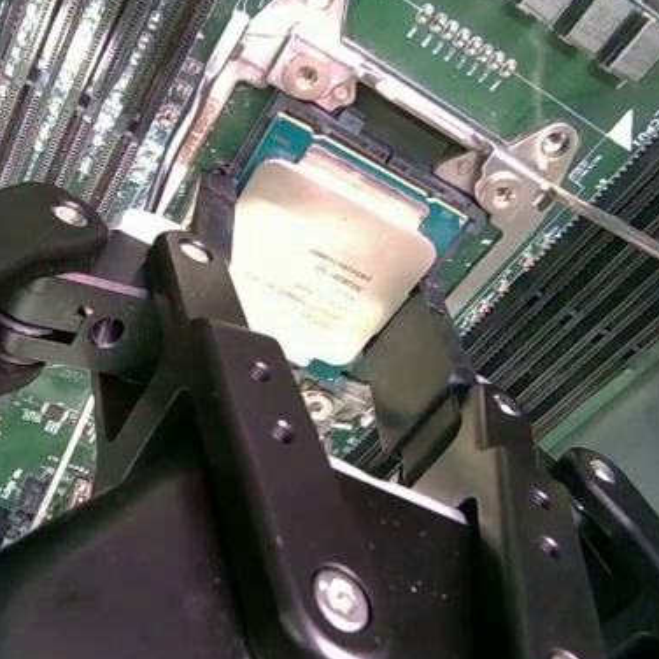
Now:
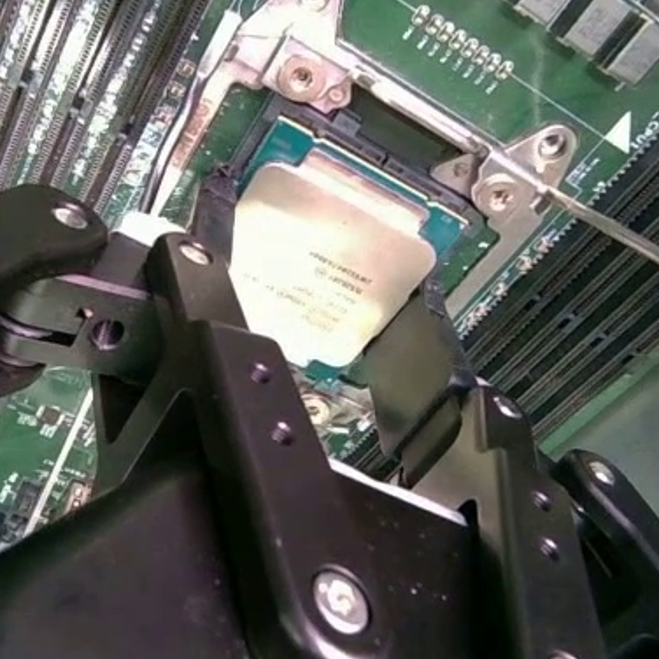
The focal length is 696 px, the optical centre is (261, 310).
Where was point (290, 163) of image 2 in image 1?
[289, 160]
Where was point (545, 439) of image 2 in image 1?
[545, 435]
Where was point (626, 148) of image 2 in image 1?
[628, 145]
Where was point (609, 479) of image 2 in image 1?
[608, 477]
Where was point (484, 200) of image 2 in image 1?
[487, 197]
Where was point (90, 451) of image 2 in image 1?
[93, 447]
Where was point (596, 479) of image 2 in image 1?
[596, 477]
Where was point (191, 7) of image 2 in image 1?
[197, 6]
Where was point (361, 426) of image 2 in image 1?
[365, 422]
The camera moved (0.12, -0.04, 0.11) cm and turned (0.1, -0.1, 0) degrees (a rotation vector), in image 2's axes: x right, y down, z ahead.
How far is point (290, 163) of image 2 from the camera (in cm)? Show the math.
Same point in image 1: (289, 160)
Lens distortion: small
Without the rotation = (289, 160) rotated by (-0.1, 0.1, 0) degrees = (290, 161)
Parallax in y = 161 - 163 = -2 px, too small to triangulate
Depth: about 13.5 cm
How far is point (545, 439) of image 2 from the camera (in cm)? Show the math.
Same point in image 1: (545, 435)
Lens distortion: small
Without the rotation = (545, 435) rotated by (-0.1, 0.1, 0) degrees = (547, 436)
Parallax in y = 436 - 439 = -3 px, too small to triangulate
Depth: about 18.3 cm
